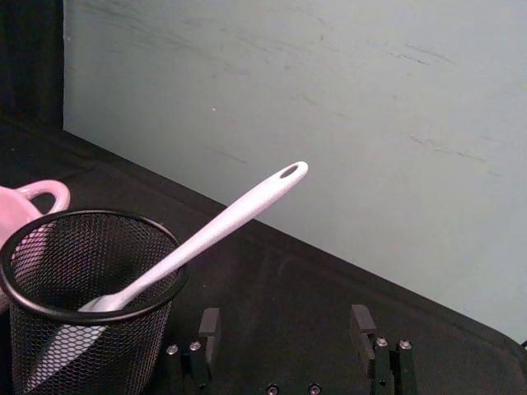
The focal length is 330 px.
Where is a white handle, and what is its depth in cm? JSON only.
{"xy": [277, 185], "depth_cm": 17.1}
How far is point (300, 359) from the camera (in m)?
0.28
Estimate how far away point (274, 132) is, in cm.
71.7
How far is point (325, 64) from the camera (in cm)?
63.6
